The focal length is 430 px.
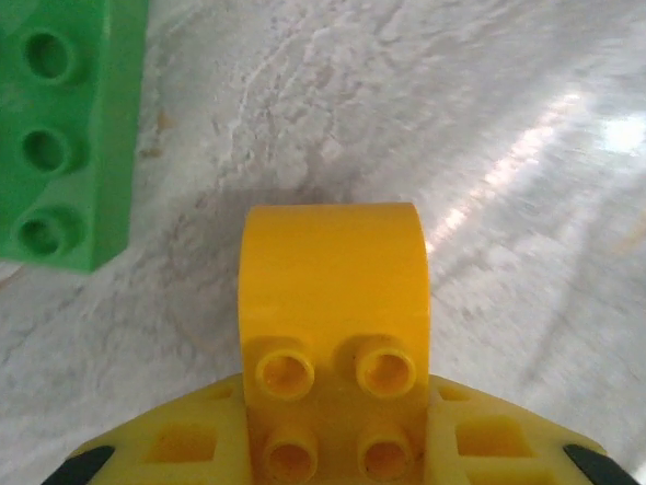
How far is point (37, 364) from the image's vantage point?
0.365 feet

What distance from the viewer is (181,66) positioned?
0.094 m

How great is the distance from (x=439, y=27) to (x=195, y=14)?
0.176 feet

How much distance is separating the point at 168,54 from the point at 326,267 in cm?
6.2

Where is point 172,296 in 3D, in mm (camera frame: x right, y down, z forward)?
(-38, 13, 108)

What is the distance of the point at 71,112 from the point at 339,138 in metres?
0.054

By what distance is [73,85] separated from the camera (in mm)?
77

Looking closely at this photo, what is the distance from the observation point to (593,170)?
105 millimetres

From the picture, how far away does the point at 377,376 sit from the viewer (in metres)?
0.067

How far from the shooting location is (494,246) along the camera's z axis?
10.9 cm

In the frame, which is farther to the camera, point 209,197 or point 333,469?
point 209,197

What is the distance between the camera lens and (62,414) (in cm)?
11.6

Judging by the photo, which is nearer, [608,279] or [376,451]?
[376,451]

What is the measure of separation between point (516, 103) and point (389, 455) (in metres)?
0.082

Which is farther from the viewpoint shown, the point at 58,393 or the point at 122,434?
the point at 58,393

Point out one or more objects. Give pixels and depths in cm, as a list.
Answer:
- flat green brick (49, 118): 7.8 cm
- yellow brick (334, 296): 6.6 cm

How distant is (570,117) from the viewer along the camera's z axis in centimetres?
10.1

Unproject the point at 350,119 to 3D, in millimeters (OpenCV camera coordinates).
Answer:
(6, -28, 99)
